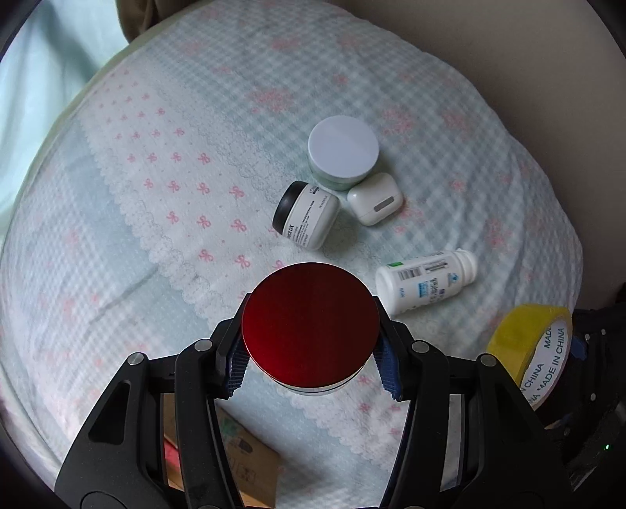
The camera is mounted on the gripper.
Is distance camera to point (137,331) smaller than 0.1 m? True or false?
false
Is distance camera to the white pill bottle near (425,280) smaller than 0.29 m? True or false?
true
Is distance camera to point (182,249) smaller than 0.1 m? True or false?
false
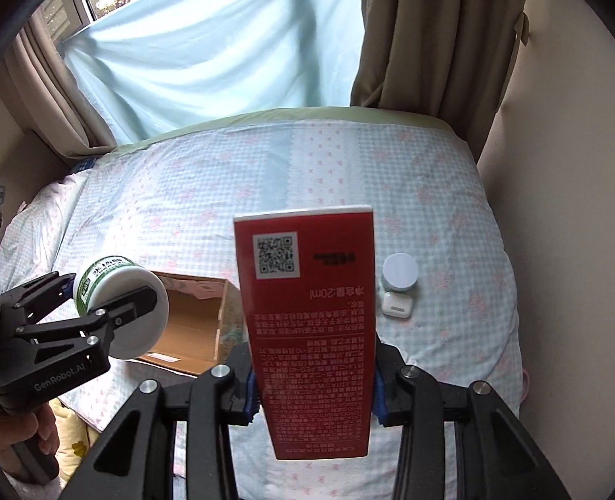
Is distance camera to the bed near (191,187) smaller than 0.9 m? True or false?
true
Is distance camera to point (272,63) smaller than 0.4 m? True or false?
false
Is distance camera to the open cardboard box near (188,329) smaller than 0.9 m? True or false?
true
